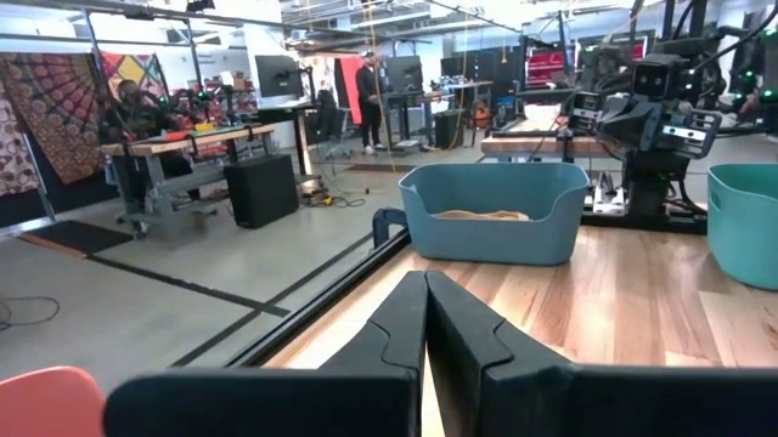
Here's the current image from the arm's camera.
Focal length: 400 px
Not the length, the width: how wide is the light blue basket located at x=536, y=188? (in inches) roughly 9.7 inches
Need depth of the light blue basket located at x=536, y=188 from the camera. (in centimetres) roughly 68.0 centimetres
